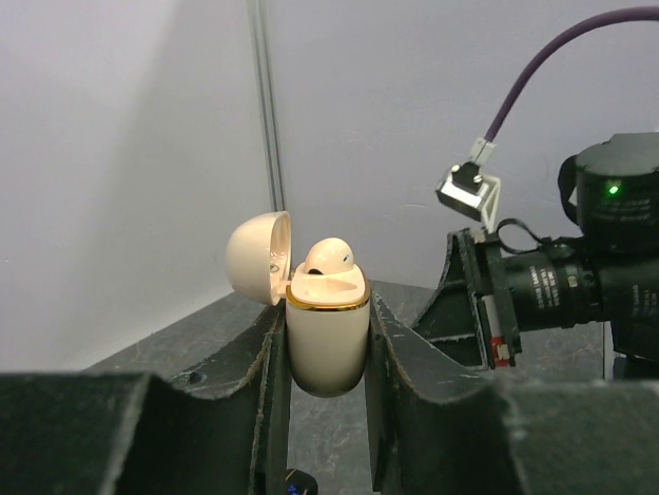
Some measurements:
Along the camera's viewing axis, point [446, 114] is 31 inches out.
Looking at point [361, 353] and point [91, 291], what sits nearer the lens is point [361, 353].
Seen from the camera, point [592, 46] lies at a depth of 25 inches.
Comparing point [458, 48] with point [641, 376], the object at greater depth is point [458, 48].
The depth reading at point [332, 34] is 34 inches.
